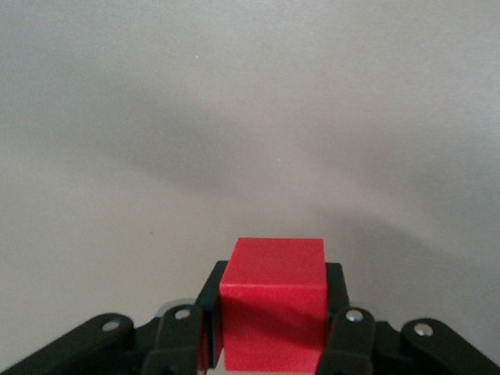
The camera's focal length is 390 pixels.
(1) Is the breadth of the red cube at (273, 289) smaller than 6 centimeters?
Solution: yes
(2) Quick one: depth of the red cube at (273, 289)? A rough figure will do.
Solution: roughly 12 centimeters
